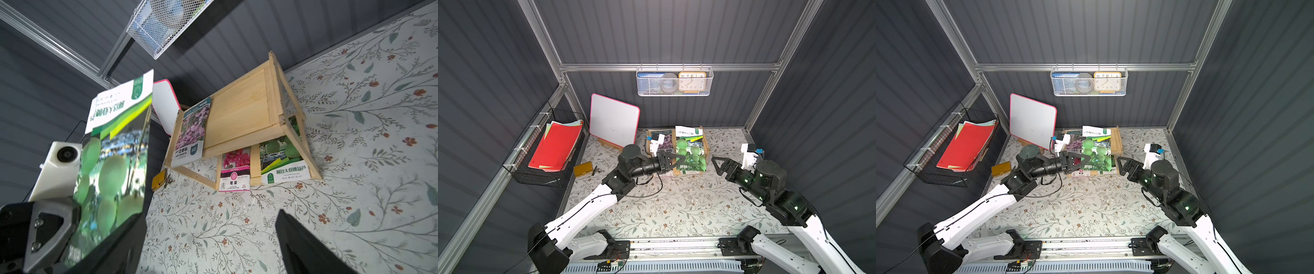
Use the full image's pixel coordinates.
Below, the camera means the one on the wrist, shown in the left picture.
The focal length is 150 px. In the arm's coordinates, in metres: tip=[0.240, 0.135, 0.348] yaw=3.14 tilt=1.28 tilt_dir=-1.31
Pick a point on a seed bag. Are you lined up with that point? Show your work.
Seed bag: pixel (116, 154)
Spot straight below the gripper: (331, 262)
Offset right in the image ≈ -0.087 m
Offset up in the image ≈ 0.062 m
Image right, in the arm's axes = (cos(yaw), sin(yaw)) = (cos(3.14), sin(3.14)) = (-1.000, 0.002)
Image up, in the arm's axes = (-sin(yaw), cos(yaw)) = (-0.002, -1.000)
Move = offset right × image right + offset up × image up = -0.087 × (-1.000, 0.002) + 0.062 × (-0.002, -1.000) = (0.087, -0.062) m
Goal = tip + move = (0.240, 0.135) + (0.087, -0.062) = (0.327, 0.073) m
Distance to move = √(0.087² + (-0.062)²) = 0.107 m
Lined up (within 0.02 m)? 0.107 ≥ 0.02, so no
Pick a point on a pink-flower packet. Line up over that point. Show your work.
Pink-flower packet: pixel (235, 168)
Spot straight below the gripper: (331, 262)
Offset right in the image ≈ -0.171 m
Offset up in the image ≈ 0.236 m
Image right, in the arm's axes = (cos(yaw), sin(yaw)) = (cos(3.14), sin(3.14)) = (-1.000, 0.002)
Image up, in the arm's axes = (-sin(yaw), cos(yaw)) = (-0.002, -1.000)
Move = offset right × image right + offset up × image up = -0.171 × (-1.000, 0.002) + 0.236 × (-0.002, -1.000) = (0.171, -0.236) m
Goal = tip + move = (0.240, 0.135) + (0.171, -0.236) = (0.411, -0.101) m
Distance to move = √(0.171² + (-0.236)²) = 0.291 m
Lined up to begin with (within 0.02 m)? 0.291 ≥ 0.02, so no
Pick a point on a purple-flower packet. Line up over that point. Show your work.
Purple-flower packet: pixel (192, 133)
Spot straight below the gripper: (331, 262)
Offset right in the image ≈ -0.164 m
Offset up in the image ≈ 0.240 m
Image right, in the arm's axes = (cos(yaw), sin(yaw)) = (cos(3.14), sin(3.14)) = (-1.000, 0.002)
Image up, in the arm's axes = (-sin(yaw), cos(yaw)) = (-0.002, -1.000)
Move = offset right × image right + offset up × image up = -0.164 × (-1.000, 0.002) + 0.240 × (-0.002, -1.000) = (0.164, -0.240) m
Goal = tip + move = (0.240, 0.135) + (0.164, -0.240) = (0.404, -0.105) m
Distance to move = √(0.164² + (-0.240)²) = 0.291 m
Lined up to begin with (within 0.02 m)? 0.291 ≥ 0.02, so no
